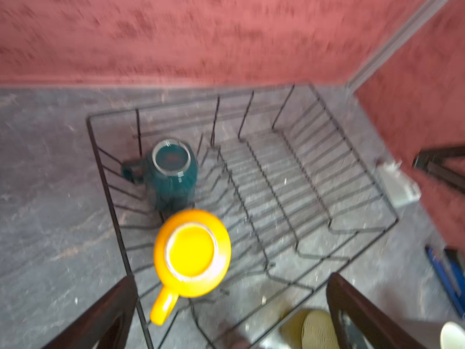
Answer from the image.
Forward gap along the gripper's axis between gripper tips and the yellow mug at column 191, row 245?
About 82 mm

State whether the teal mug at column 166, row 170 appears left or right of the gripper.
Left

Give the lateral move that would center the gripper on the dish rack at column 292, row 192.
Right: 146 mm

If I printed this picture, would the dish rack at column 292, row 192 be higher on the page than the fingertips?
Yes

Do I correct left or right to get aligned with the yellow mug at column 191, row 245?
Left

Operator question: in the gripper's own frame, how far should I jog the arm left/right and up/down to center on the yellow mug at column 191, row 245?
Left: 40 mm, then down: 61 mm

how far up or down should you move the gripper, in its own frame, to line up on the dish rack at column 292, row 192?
Down: 162 mm

